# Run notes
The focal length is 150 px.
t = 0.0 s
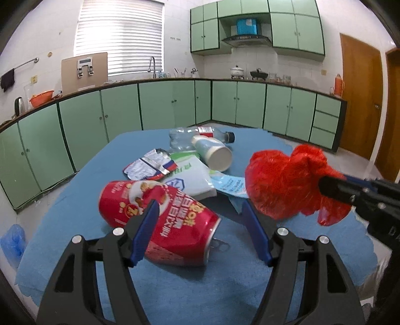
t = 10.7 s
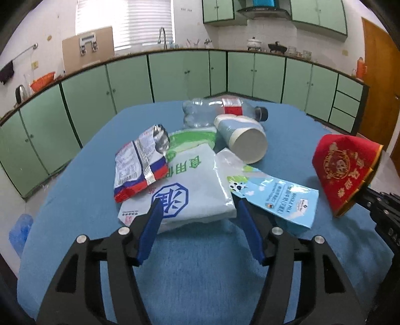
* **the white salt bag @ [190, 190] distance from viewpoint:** 13 cm
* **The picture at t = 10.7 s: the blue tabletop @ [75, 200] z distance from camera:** 16 cm
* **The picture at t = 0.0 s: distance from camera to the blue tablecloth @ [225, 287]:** 11 cm
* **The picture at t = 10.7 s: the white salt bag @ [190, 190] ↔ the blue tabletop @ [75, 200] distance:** 17 cm
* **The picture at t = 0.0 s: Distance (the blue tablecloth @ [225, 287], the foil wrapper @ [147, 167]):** 22 cm
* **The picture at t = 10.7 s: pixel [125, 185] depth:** 14 cm
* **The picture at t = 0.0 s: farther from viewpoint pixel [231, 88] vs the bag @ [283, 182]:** Pixel [231, 88]
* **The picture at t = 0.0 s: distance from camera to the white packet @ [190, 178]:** 21 cm
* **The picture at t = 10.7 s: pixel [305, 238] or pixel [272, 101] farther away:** Pixel [272, 101]
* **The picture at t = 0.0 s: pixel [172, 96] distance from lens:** 179 cm
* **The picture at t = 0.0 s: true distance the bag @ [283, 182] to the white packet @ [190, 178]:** 12 cm
